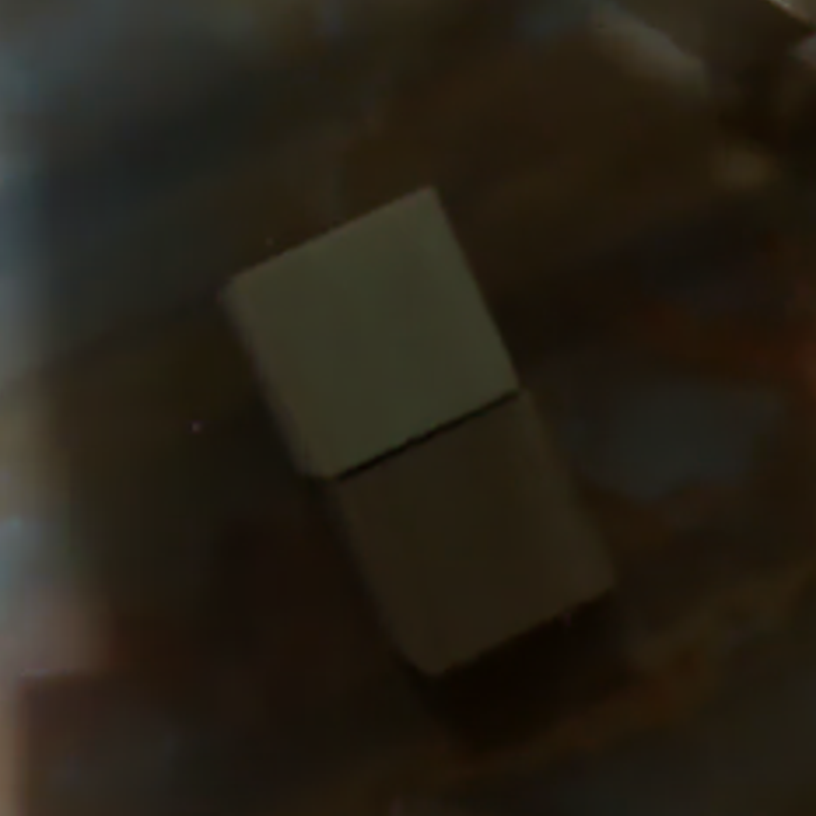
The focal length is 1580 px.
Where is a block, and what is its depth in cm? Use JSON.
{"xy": [365, 327], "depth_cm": 21.0}
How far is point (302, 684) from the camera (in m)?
0.243
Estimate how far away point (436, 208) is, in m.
0.210
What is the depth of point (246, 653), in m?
0.241
